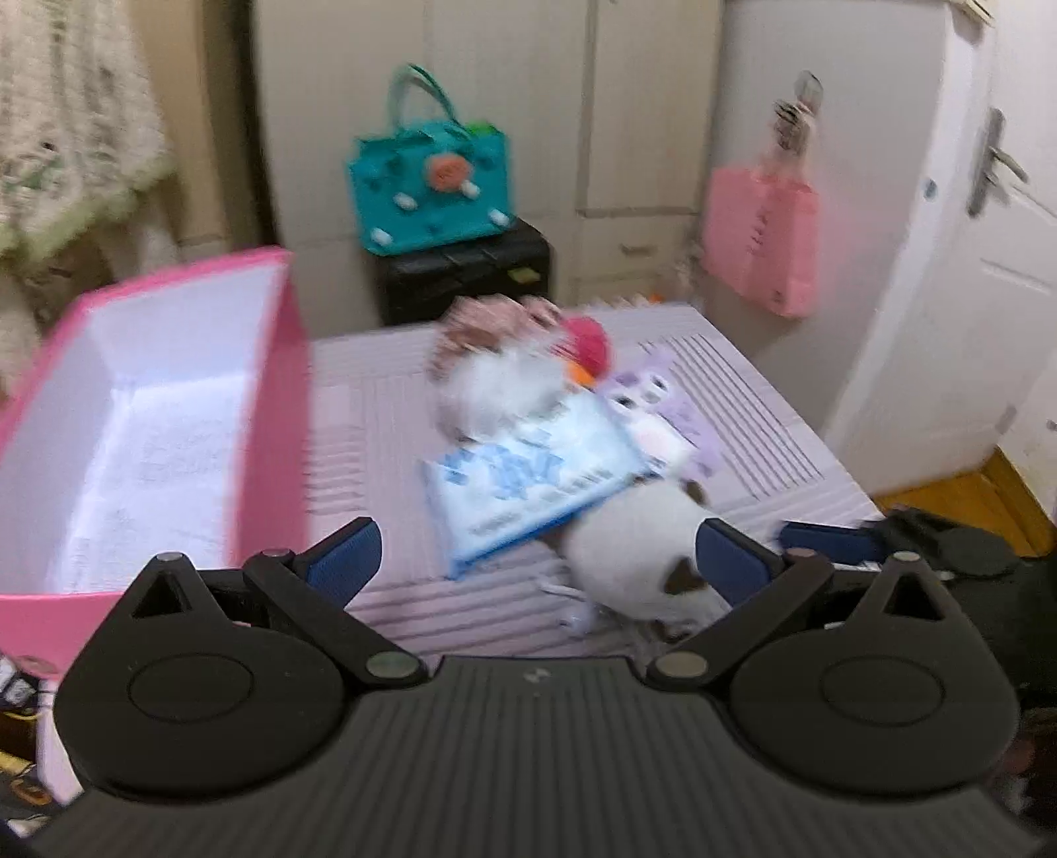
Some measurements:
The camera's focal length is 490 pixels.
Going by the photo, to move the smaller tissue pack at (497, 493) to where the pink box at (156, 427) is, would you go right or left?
Left

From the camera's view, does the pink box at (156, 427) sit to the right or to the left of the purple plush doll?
Left

